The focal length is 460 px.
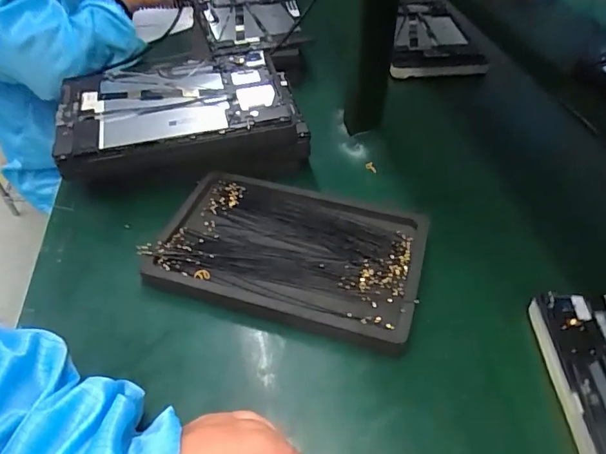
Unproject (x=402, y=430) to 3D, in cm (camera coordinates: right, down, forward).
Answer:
(7.3, 14.9, 33.6)

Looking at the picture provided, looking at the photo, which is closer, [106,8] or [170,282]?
[170,282]

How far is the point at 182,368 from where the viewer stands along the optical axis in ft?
1.234

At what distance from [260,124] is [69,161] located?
19.3 centimetres

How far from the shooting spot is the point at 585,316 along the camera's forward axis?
38.7 cm

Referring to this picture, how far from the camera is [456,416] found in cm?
33.9

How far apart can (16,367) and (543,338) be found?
391 millimetres

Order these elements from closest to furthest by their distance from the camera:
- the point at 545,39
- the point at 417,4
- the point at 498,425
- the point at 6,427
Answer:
the point at 6,427 → the point at 498,425 → the point at 417,4 → the point at 545,39

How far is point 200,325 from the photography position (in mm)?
406

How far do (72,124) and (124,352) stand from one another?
25.0 cm

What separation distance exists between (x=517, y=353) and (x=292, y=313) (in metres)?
0.189

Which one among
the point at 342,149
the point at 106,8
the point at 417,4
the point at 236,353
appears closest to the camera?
the point at 236,353

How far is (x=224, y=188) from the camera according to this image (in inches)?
19.93

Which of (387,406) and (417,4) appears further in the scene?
(417,4)

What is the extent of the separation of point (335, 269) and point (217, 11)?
1.838 feet

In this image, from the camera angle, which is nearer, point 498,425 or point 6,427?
point 6,427

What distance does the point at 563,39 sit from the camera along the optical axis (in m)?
1.459

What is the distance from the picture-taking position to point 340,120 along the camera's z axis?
0.637m

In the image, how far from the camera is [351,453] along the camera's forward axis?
328 mm

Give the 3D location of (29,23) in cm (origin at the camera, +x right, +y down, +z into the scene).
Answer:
(-37.1, -27.7, 62.5)

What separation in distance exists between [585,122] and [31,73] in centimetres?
78.3

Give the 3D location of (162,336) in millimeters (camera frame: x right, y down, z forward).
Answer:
(-121, 94, 396)

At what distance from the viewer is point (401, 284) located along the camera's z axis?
1.365 feet
